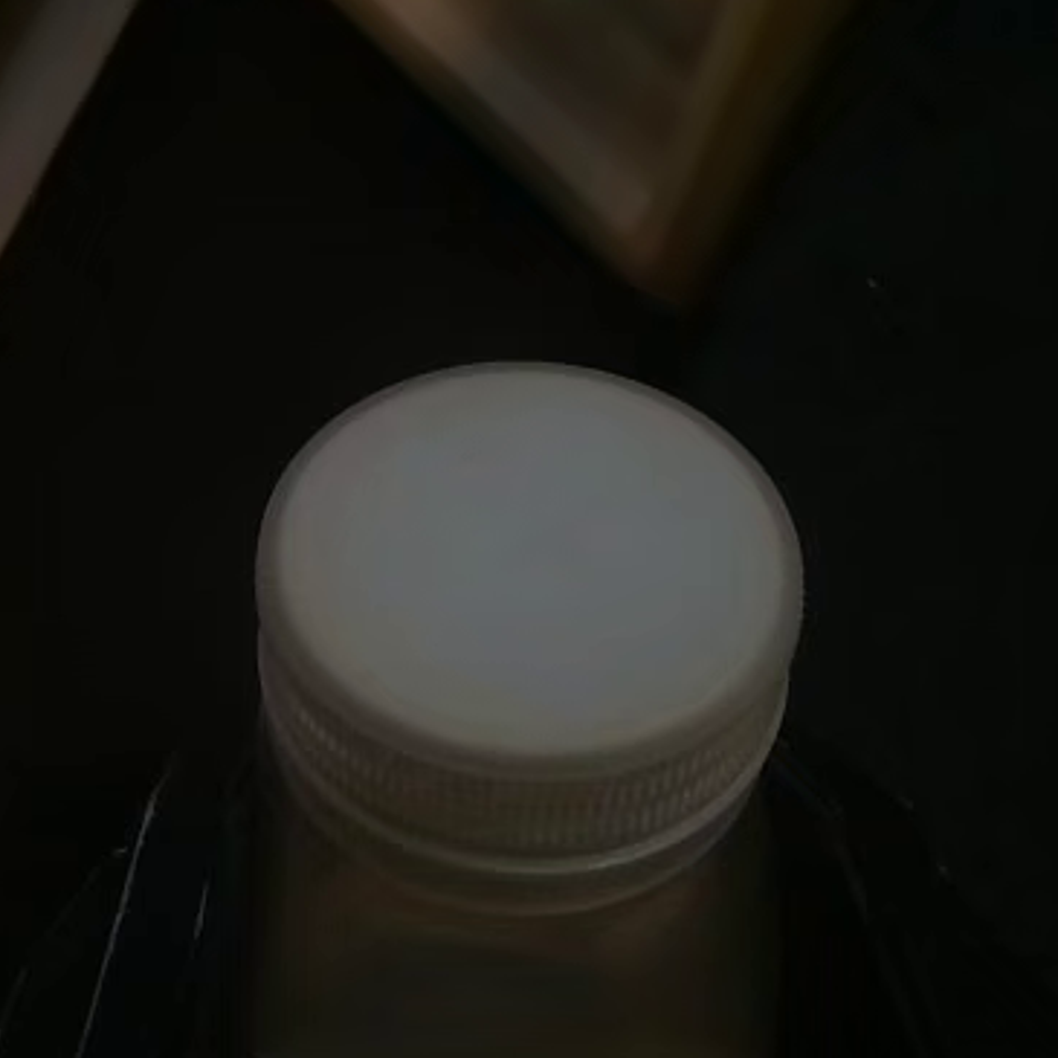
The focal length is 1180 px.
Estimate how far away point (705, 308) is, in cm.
38.3
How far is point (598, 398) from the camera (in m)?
0.089
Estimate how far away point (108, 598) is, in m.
0.370
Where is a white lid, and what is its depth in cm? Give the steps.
Location: (529, 584)
Opposite edges: (262, 618), (798, 618)
Span in pixels = 798 − 262 = 536 px
True span ≈ 3.4 cm
Distance = focal length × true span ÷ span in pixels = 1180 × 3.4 ÷ 536 = 7.5 cm
